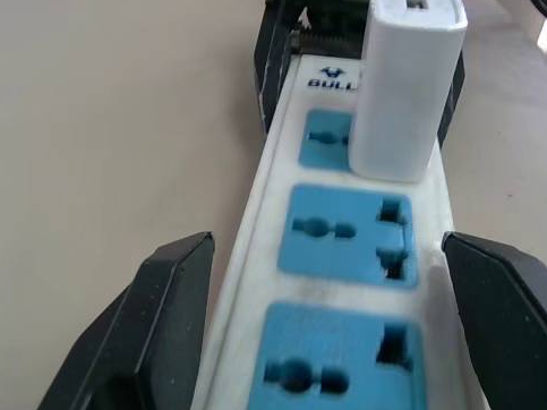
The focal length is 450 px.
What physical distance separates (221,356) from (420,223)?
6.4cm

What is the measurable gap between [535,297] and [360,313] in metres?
0.039

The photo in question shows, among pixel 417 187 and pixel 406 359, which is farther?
pixel 417 187

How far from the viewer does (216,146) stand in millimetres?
202

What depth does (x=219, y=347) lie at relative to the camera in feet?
0.310

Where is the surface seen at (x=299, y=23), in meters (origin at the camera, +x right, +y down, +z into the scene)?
(0.012, -0.086, 0.211)

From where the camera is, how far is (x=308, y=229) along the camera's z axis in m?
0.123

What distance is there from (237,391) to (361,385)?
24mm

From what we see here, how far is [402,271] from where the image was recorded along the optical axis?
0.360 feet

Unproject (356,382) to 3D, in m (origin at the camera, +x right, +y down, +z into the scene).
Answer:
(0.016, 0.035, 0.087)

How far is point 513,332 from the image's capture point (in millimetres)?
72

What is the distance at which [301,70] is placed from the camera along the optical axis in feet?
0.605

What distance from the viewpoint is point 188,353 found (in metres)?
0.083

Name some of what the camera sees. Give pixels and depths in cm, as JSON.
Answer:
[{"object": "charger", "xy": [410, 87], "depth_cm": 11.4}]

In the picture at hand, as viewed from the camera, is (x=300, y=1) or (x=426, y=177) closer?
(x=426, y=177)

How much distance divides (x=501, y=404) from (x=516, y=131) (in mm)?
178

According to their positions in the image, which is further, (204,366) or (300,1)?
(300,1)

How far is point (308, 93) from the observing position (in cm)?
17.3
